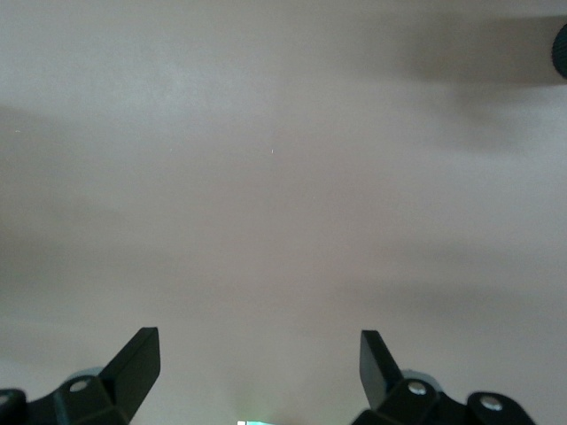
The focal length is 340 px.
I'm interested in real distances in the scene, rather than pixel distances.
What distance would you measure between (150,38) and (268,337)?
55.3 cm

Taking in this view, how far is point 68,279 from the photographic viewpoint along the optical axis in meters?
0.65

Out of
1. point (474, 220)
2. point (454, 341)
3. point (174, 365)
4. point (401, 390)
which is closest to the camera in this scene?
point (401, 390)

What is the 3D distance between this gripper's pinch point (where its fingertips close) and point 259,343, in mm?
510

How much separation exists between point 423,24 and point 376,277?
1.338ft

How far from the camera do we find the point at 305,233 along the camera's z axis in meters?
0.59

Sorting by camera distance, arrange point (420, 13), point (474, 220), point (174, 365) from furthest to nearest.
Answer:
point (174, 365) > point (474, 220) > point (420, 13)

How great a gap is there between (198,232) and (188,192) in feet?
0.24

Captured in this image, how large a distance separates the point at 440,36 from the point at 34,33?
0.65 m

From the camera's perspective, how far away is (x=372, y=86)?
1.754ft

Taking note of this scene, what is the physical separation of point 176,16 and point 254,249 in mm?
399

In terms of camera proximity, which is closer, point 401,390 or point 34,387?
point 401,390

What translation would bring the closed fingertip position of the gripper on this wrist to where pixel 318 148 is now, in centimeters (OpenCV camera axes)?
(6.4, -16.7, 39.6)

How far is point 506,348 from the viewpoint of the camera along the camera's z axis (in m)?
0.60

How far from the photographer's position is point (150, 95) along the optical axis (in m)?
0.57

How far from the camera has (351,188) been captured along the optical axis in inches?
22.38

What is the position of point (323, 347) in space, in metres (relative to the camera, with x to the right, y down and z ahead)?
(0.070, 0.246, 0.629)

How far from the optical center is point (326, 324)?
620mm

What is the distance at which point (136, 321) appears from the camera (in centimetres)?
65.2

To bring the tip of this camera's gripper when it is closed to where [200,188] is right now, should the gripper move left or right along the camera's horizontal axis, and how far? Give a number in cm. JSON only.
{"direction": "left", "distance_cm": 13.6}

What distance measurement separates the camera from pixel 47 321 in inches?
26.37

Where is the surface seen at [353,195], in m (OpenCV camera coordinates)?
(0.113, -0.031, 0.570)

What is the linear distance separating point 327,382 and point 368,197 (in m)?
0.36

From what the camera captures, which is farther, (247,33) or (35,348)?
(35,348)

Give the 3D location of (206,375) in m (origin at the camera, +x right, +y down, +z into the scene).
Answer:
(-0.153, 0.315, 0.663)

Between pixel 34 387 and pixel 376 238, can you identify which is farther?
pixel 34 387

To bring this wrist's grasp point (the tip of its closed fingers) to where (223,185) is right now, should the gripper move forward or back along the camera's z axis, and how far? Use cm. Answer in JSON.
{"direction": "forward", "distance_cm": 42.2}
